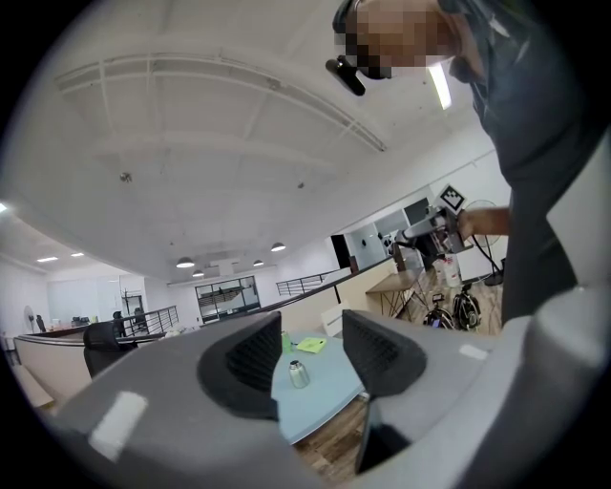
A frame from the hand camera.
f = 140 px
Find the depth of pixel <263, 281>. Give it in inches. 237.0
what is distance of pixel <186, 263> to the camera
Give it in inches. 123.7
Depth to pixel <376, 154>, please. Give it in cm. 296.9
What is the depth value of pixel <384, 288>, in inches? 65.2
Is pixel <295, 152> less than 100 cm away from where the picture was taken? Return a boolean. False
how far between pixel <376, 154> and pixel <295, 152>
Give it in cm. 197.2
